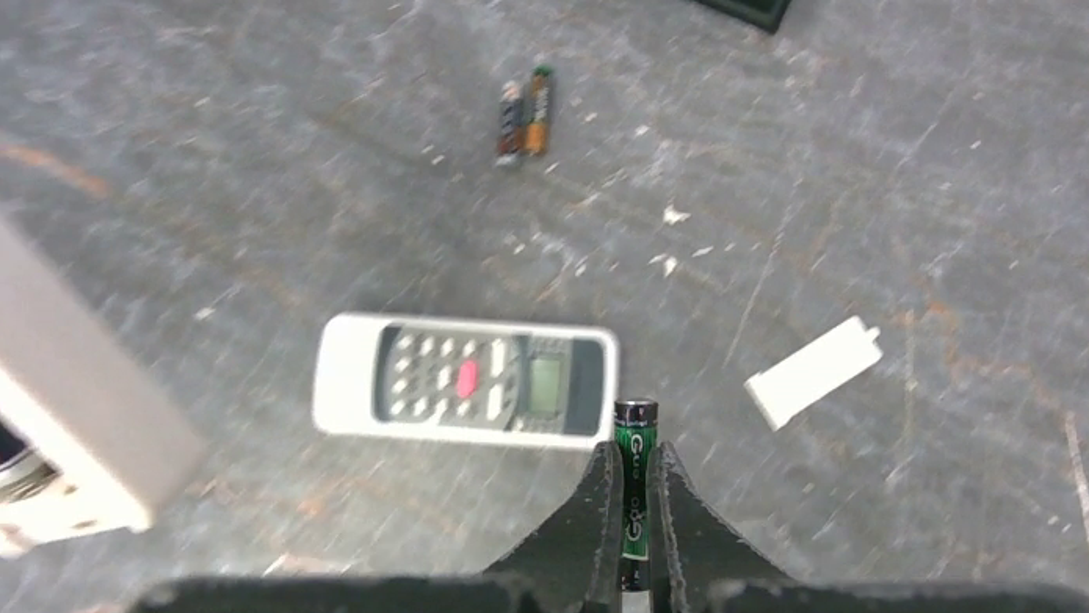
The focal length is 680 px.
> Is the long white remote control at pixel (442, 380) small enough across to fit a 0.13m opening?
Yes.
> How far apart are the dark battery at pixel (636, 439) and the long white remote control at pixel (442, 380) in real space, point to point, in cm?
18.2cm.
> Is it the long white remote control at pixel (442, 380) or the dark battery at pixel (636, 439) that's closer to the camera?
The dark battery.
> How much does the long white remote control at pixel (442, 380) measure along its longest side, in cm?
13.3cm.
